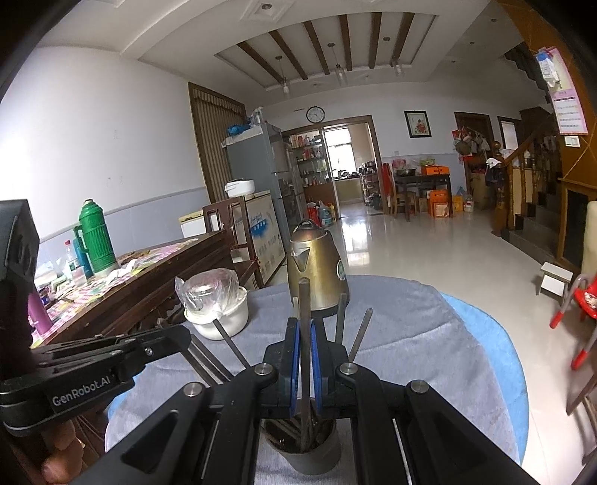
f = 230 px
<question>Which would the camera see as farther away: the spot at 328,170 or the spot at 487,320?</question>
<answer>The spot at 328,170 is farther.</answer>
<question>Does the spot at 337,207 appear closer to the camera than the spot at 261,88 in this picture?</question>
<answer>no</answer>
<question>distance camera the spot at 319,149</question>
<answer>The spot at 319,149 sits about 4.19 m away.</answer>
